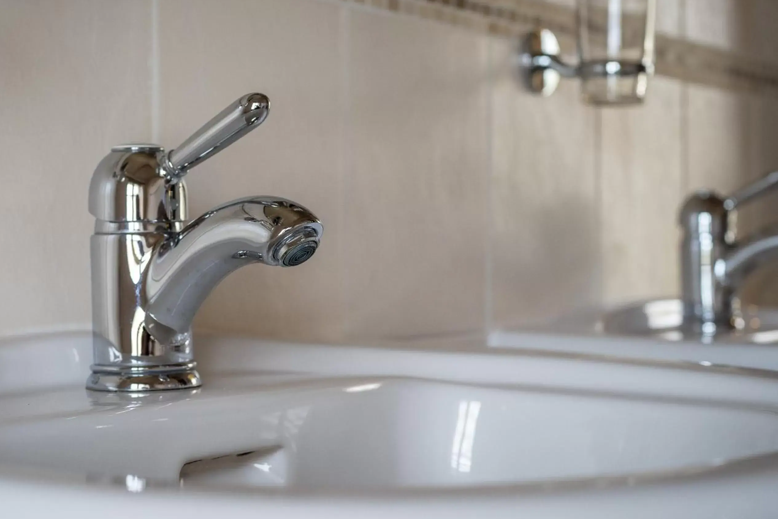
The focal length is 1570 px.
What's the minimum gripper opening that fits around the curved faucet spout near (x=225, y=252)?
[A] 9 mm
[B] 55 mm
[C] 16 mm
[D] 30 mm
-> [D]
Which is the more distant of the clear glass object near (x=615, y=44) and the faucet base ring near (x=145, y=379)?
[A] the faucet base ring
[B] the clear glass object
-> [B]
If you measured the faucet base ring near (x=145, y=379) with a tape, what would you get along its longest side?
[A] 56 mm
[B] 12 mm
[C] 25 mm
-> [A]
